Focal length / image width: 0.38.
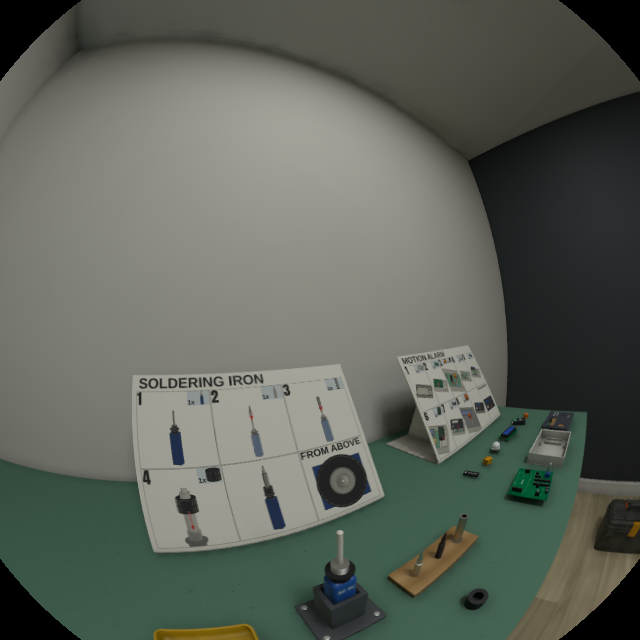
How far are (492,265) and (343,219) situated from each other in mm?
1211

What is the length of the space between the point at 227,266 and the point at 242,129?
0.47m

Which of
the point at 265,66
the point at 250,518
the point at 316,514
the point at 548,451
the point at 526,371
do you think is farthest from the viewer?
the point at 526,371

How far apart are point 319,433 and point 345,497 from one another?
133 mm

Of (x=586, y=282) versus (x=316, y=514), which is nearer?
(x=316, y=514)

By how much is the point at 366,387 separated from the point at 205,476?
50.3 centimetres

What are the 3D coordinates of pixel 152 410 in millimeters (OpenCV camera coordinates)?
(-275, 148, 309)

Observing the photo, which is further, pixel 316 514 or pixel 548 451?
pixel 548 451

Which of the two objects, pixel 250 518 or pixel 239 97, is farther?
pixel 239 97

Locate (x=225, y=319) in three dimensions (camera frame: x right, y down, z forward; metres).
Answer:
(-0.212, -0.001, 0.512)

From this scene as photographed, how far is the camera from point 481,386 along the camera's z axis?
69.5 centimetres

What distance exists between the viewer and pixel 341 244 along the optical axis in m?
0.68

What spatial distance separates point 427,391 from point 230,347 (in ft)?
1.66

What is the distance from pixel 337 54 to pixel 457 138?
1.06 m

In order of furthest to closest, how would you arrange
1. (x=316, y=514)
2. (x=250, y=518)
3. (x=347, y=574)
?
(x=316, y=514), (x=250, y=518), (x=347, y=574)

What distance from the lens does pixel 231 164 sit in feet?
1.77

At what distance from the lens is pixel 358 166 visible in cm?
76.3

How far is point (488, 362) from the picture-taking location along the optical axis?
3.644 ft

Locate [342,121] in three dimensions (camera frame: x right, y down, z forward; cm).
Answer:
(9.4, -82.9, 76.3)

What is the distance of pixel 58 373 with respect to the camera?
298mm

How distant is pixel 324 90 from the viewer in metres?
0.75

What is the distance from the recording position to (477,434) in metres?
0.56

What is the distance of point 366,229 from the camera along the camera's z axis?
2.422 feet
